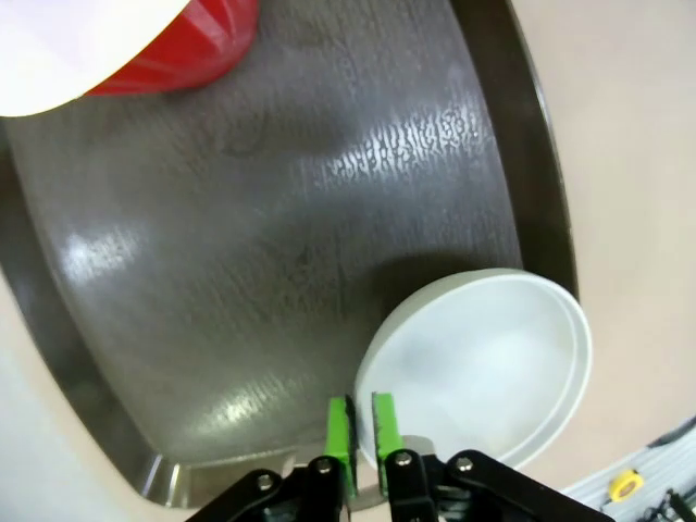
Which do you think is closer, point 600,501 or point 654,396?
point 654,396

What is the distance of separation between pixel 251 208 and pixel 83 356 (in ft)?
0.427

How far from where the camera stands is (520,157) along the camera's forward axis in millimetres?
176

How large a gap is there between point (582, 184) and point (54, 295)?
0.299 m

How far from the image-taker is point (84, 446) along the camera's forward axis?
205mm

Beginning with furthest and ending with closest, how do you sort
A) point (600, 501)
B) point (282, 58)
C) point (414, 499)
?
point (600, 501) → point (282, 58) → point (414, 499)

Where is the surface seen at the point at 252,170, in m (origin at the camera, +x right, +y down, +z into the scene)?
(-0.037, -0.043, 0.163)

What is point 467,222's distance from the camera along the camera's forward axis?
7.32 inches

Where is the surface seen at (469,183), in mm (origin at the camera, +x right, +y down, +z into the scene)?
(62, -41, 179)

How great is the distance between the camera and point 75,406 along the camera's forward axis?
183mm

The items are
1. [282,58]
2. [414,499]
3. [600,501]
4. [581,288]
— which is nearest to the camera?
[414,499]

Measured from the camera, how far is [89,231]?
162 millimetres

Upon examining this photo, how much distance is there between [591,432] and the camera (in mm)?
272

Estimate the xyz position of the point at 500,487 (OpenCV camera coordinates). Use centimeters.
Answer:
(3.9, 5.2, 7.9)

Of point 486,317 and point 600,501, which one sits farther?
point 600,501

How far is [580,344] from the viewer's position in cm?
15.3

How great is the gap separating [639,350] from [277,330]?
285 mm

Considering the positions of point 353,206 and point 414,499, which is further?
point 353,206

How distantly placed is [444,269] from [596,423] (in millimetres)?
227

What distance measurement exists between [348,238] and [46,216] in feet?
0.500

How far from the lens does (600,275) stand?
0.715ft

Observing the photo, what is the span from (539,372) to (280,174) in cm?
14.9

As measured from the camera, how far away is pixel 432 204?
18.1 cm
